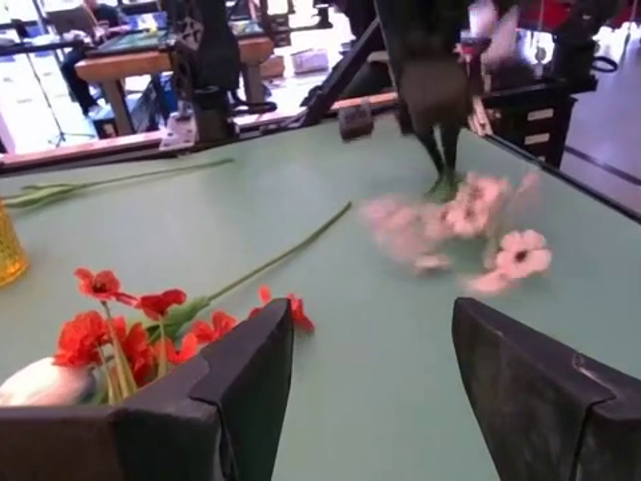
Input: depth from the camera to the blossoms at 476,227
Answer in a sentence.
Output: The camera is separated from the blossoms at 476,227 by 35.8 cm.
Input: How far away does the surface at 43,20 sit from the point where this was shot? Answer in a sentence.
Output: The distance from the camera to the surface at 43,20 is 328.9 cm.
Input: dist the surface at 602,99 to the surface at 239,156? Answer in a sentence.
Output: The distance from the surface at 602,99 to the surface at 239,156 is 376.3 cm.
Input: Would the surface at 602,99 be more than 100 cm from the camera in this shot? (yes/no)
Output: Yes
